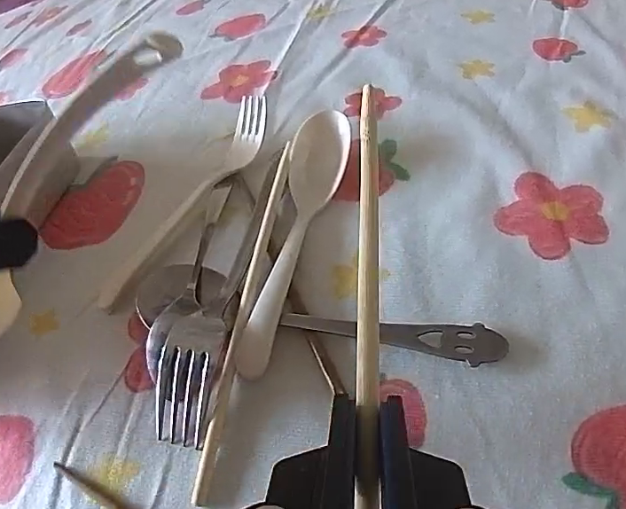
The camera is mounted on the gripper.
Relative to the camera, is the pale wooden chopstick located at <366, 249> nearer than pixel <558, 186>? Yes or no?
Yes.

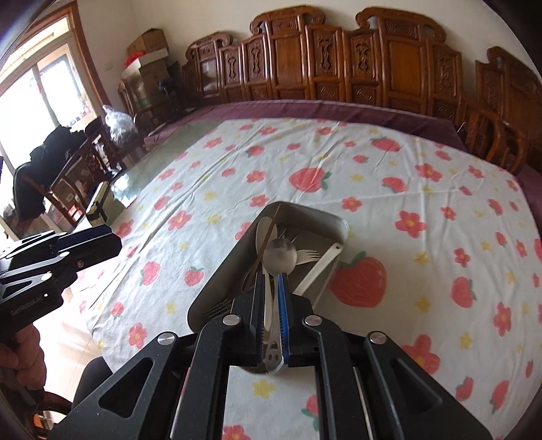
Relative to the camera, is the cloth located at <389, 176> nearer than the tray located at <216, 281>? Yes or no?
No.

